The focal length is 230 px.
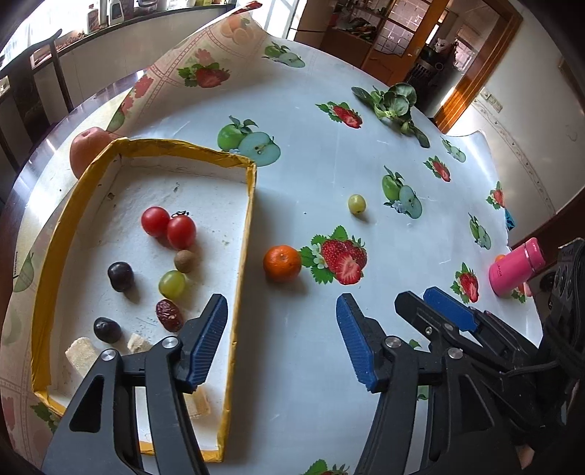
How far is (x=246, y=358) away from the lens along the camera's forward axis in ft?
0.590

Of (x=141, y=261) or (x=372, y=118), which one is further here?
(x=372, y=118)

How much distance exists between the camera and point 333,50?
4.634ft

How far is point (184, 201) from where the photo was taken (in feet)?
0.770

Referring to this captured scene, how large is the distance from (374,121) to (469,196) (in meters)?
0.303

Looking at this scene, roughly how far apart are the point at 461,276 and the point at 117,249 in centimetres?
48.6

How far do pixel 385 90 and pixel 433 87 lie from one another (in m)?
2.810

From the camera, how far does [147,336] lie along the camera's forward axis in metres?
0.163

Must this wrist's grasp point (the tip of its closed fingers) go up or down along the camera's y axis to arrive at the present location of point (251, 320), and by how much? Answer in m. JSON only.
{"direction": "down", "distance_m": 0.040}

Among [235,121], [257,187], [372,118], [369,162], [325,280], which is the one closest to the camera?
[325,280]

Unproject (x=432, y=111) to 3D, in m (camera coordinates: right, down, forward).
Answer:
(1.770, -1.501, 1.871)

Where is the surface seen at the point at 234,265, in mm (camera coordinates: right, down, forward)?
(-46, 25, 216)

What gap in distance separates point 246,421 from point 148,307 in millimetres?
137

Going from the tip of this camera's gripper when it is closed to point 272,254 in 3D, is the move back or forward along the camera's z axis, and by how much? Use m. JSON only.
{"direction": "forward", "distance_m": 0.076}

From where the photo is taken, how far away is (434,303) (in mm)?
149

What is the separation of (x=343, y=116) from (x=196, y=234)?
0.316 m

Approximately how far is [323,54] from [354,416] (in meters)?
0.638

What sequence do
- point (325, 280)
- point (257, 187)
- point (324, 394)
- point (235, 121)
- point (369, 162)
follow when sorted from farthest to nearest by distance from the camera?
1. point (369, 162)
2. point (235, 121)
3. point (257, 187)
4. point (325, 280)
5. point (324, 394)

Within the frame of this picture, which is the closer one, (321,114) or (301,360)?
(301,360)

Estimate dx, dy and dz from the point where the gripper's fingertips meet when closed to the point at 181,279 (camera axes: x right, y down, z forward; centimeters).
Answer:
(-8.7, 0.0, 5.1)

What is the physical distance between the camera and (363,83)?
40.7cm

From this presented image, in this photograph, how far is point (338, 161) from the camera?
313mm

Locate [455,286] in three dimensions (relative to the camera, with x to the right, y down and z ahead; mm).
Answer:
(274, 74, 271)

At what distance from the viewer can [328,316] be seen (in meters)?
0.216

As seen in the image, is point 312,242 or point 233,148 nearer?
point 312,242

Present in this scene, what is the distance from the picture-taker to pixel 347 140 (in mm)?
329

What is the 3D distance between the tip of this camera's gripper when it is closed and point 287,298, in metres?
0.089
